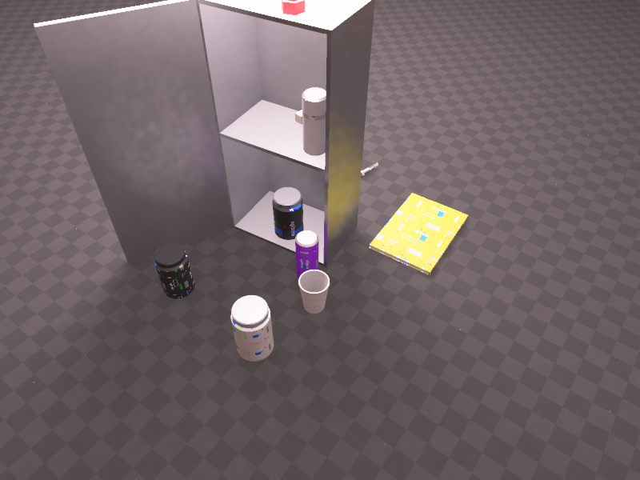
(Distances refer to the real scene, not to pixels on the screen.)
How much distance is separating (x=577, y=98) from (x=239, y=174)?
1.312m

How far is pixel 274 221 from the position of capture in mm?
1275

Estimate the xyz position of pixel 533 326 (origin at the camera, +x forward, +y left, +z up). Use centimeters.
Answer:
(112.8, -47.7, -19.3)

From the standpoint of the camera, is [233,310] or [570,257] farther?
[570,257]

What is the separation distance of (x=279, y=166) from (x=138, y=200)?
0.383 m

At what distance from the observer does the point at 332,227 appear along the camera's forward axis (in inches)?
46.46

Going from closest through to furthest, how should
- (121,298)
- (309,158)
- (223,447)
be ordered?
(223,447), (309,158), (121,298)

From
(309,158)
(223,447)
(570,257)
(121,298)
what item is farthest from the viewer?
(570,257)

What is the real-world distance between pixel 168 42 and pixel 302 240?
1.578 ft

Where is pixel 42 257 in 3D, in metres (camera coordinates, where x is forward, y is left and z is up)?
(1.267, 0.697, -0.043)

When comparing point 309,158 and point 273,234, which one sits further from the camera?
point 273,234

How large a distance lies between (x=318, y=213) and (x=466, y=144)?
58.5cm

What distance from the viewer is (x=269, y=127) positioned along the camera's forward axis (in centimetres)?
114.8

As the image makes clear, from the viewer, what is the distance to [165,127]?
1.063 m

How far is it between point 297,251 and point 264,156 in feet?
1.094

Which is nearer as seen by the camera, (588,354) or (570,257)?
(588,354)

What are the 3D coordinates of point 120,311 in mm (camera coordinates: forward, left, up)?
(1150, 456, -163)

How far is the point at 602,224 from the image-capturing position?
1.361 m

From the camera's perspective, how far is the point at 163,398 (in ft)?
3.284

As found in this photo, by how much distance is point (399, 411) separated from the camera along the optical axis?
0.985 meters

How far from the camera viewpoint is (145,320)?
1133 mm

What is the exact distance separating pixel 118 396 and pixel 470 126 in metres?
1.334

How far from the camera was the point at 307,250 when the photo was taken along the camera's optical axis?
3.690 feet
